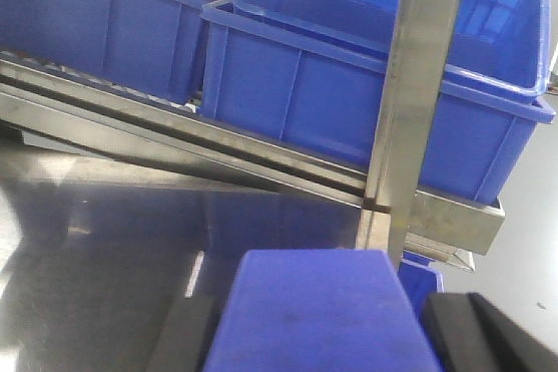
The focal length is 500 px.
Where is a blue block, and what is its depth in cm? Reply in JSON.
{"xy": [322, 362], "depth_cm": 8.2}
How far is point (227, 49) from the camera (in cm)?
65.3
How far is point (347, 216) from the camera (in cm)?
61.2
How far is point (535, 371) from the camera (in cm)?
7.8
